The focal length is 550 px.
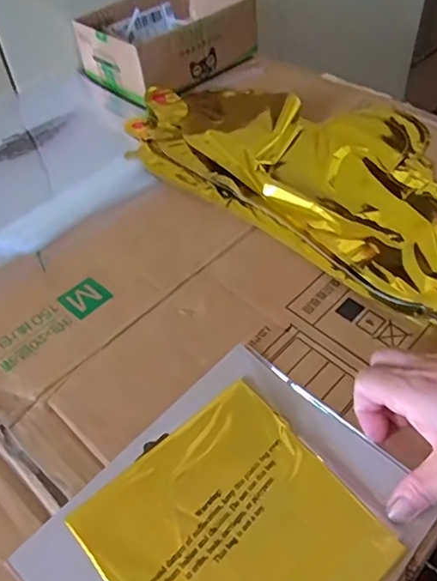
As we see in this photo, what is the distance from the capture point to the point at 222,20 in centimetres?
64.6

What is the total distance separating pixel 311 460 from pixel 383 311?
0.439 ft

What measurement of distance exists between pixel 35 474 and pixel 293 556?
0.166 m

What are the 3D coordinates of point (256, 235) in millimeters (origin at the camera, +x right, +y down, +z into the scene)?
(33, -47, 471)

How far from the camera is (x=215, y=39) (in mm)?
658

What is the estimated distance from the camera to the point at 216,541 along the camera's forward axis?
309 millimetres

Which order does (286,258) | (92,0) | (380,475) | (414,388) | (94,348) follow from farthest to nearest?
(92,0) → (286,258) → (94,348) → (380,475) → (414,388)

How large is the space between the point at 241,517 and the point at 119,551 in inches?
2.77

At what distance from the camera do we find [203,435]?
34.5 cm

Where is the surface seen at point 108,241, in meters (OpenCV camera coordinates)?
(-0.096, -0.043, 0.482)

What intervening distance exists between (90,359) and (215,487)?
135mm

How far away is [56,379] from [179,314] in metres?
0.100

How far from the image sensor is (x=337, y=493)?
328 mm

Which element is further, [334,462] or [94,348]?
[94,348]

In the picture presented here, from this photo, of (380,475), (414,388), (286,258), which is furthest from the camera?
(286,258)

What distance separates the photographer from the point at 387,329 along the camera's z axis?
40.5cm

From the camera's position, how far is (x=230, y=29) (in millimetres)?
659

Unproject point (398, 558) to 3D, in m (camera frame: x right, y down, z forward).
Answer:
(0.100, 0.149, 0.305)

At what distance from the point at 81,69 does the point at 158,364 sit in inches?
17.96

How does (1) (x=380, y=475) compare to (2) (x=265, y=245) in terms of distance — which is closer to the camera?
(1) (x=380, y=475)

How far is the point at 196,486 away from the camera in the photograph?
32.7 cm

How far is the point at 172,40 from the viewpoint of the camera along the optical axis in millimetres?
613

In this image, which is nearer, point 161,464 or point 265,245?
point 161,464
